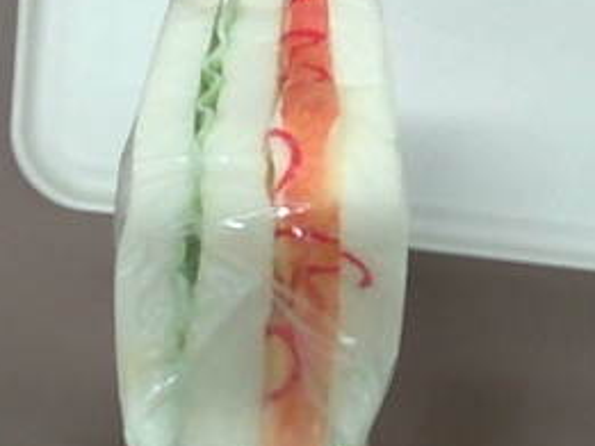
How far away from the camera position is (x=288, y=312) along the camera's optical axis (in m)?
0.134

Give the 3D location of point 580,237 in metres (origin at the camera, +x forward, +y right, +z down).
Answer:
(0.406, 0.131, 0.007)

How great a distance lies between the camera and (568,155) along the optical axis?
39.7 cm

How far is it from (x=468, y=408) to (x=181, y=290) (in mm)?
315

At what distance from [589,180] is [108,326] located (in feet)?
0.754

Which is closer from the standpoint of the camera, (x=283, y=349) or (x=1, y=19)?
(x=283, y=349)

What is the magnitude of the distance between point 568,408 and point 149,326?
1.102ft

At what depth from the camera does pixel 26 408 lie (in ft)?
1.399

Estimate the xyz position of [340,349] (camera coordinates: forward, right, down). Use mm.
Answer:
(134, 7, 19)

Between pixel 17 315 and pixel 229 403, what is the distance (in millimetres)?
310

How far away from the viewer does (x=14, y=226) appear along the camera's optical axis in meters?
0.405

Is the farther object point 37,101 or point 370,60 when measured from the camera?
point 37,101

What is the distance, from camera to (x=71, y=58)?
0.386 metres

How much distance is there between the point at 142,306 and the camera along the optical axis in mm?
137

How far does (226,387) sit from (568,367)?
1.065ft

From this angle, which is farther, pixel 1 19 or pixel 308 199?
pixel 1 19

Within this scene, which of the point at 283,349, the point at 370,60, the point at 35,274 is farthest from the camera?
the point at 35,274

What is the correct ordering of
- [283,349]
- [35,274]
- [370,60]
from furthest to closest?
1. [35,274]
2. [370,60]
3. [283,349]

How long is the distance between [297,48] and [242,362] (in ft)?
0.197

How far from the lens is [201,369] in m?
0.132

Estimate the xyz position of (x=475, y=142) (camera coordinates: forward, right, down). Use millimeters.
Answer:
(395, 80, -36)

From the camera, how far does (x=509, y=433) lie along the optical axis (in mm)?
428

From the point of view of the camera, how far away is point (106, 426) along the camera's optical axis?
428mm
